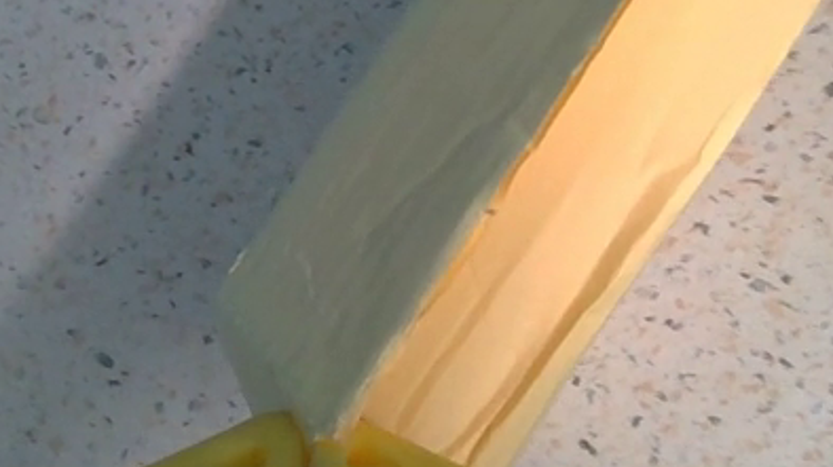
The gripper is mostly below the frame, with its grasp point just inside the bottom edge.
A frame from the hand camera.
- If I want the fingers aimed exactly at the paper box seen at (550, 77), how do I shift them without going forward? In centimeters, please. A rough figure will do.
- Right: 3 centimeters and up: 4 centimeters.
- How far in front of the tool tip does the paper box seen at (550, 77) sit along the approach axis, ignoring sideways offset? In centimeters, please. A rough figure will do.
- 2 centimeters.
